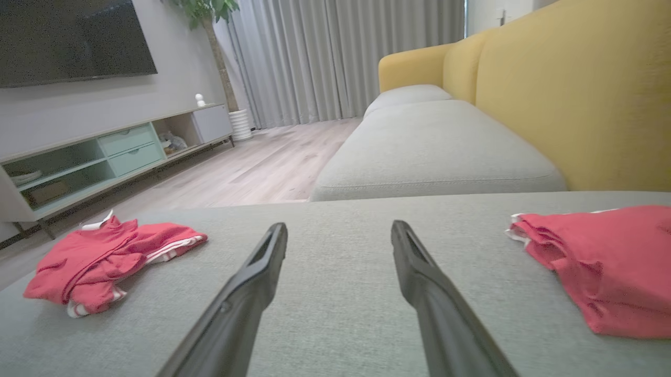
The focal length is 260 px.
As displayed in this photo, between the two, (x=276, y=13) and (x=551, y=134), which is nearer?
(x=551, y=134)

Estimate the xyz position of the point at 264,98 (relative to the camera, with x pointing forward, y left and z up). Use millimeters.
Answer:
(3706, 1029, 1609)

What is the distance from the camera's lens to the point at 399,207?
14.64 inches

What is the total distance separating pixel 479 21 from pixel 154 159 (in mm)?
3027

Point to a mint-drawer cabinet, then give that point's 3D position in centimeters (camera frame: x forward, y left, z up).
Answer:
(105, 157), at (172.1, 157.6, 35.6)

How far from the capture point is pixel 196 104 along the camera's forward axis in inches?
113.39

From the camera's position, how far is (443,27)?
2.877 m

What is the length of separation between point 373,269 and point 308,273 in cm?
6.6

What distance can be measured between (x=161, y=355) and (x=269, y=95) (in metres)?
3.963

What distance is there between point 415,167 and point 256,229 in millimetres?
376

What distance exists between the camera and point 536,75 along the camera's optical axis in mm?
666

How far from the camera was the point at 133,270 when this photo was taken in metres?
0.299

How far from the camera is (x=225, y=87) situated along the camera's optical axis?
3.050 metres

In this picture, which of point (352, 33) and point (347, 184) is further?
point (352, 33)

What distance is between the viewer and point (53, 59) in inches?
62.42

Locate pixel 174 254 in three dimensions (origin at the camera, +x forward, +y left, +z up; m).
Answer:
(0.336, 0.212, -0.059)

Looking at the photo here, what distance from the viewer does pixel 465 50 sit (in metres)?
1.488

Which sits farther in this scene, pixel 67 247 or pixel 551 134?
pixel 551 134
